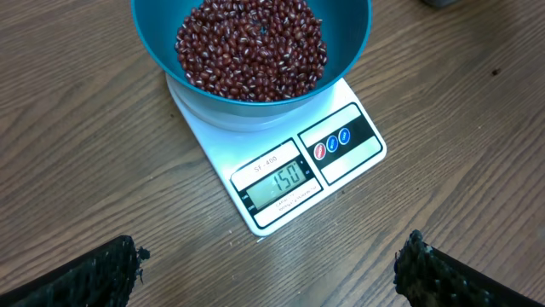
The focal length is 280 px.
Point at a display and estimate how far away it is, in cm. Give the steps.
Pixel: (286, 178)
Opposite edges: (251, 199), (300, 170)
Apparent span = √((300 − 251)² + (199 − 170)²) = 57 px
Actual span ≈ 5.1 cm
Depth = focal length × actual span / apparent span = 280 × 5.1 / 57 = 25.1 cm
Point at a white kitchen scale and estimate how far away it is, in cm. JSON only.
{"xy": [286, 157], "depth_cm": 25.0}
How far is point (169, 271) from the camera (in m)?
0.23
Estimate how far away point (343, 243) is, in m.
0.26
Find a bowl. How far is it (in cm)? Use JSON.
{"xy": [159, 14], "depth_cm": 21.1}
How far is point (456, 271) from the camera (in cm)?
7.1
